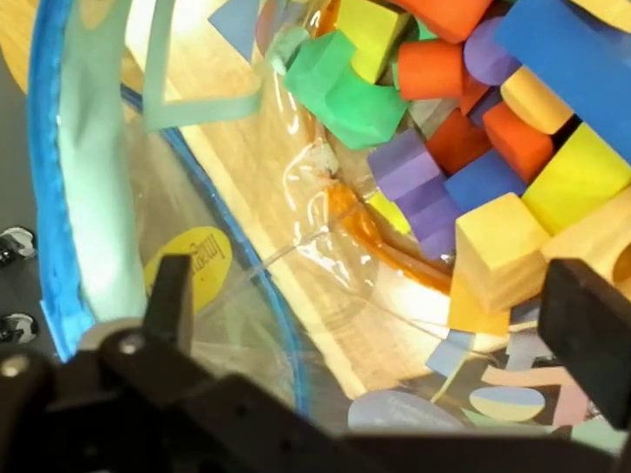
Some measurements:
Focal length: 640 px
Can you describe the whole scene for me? A pile of colourful toy blocks sits at the upper right, with a clear plastic bag with coloured trim on the left. Pale wood and a surface printed with pastel shapes show beneath them. Dark gripper parts intrude at the bottom and right edges of the view.
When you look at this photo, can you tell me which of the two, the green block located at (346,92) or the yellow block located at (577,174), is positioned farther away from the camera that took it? The green block.
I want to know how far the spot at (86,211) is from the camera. 289 millimeters.
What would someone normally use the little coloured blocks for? Building and stacking in play.
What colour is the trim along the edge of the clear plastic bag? The trim along the edge of the bag is blue.
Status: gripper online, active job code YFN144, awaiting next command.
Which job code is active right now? The active job code is YFN144.
